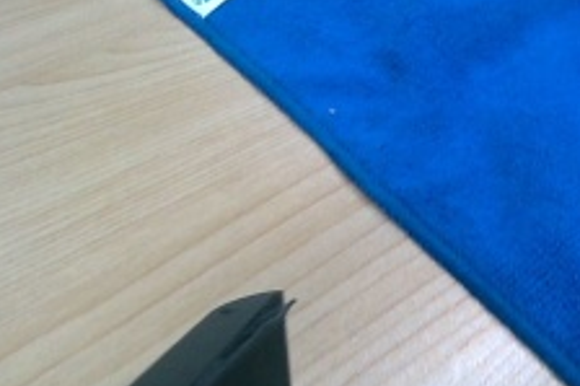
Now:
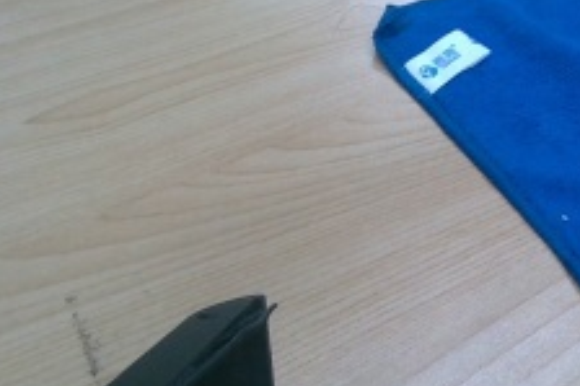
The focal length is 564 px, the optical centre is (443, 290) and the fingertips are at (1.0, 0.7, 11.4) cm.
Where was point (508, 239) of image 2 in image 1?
[268, 139]
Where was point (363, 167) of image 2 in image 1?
[119, 91]
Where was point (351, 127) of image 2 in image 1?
[113, 57]
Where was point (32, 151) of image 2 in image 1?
out of view
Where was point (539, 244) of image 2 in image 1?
[303, 140]
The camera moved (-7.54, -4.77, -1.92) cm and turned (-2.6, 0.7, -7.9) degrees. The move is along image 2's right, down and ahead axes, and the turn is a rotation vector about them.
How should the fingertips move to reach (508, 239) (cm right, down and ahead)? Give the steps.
Match in image 1: (268, 139)
Lens distortion: small
Without the rotation = (268, 139) rotated by (2.6, -0.7, 7.9) degrees = (283, 87)
Disparity in x = 283 − 508 = -225 px
Pixels from centre = 283 − 443 = -160 px
Depth = (focal length × move right − pixels from centre × move ahead) ÷ disparity = (564 × (-7.54) − (-160) × (-1.92)) ÷ (-225) = (-4252.56 − 307.2) ÷ (-225) = -4559.76 ÷ (-225) = 20.3 cm
Right of the camera = (x − centre x) × depth ÷ focal length = (508 − 443) × 20.3 ÷ 564 = 2.3 cm
Down from the camera = (y − centre y) × depth ÷ focal length = (239 − 290) × 20.3 ÷ 564 = -1.8 cm
Offset = (right, down, depth) − fingertips = (2.3, -1.8, 20.3) − (1.0, 0.7, 11.4) = (1.3, -2.5, 8.9) cm
If I closed now, would that point be between the fingertips? no
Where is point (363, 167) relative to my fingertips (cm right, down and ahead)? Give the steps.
Match in image 1: (119, 91)
Lens distortion: small
Without the rotation = (119, 91) rotated by (2.6, -0.7, 7.9) degrees = (137, 16)
Disparity in x = 137 − 363 = -226 px
Pixels from centre = 137 − 443 = -306 px
Depth = (focal length × move right − pixels from centre × move ahead) ÷ disparity = (564 × (-7.54) − (-306) × (-1.92)) ÷ (-226) = (-4252.56 − 587.52) ÷ (-226) = -4840.08 ÷ (-226) = 21.4 cm
Right of the camera = (x − centre x) × depth ÷ focal length = (363 − 443) × 21.4 ÷ 564 = -3.0 cm
Down from the camera = (y − centre y) × depth ÷ focal length = (167 − 290) × 21.4 ÷ 564 = -4.7 cm
Offset = (right, down, depth) − fingertips = (-3.0, -4.7, 21.4) − (1.0, 0.7, 11.4) = (-4.0, -5.4, 10.0) cm
If I closed now, would that point be between the fingertips? no
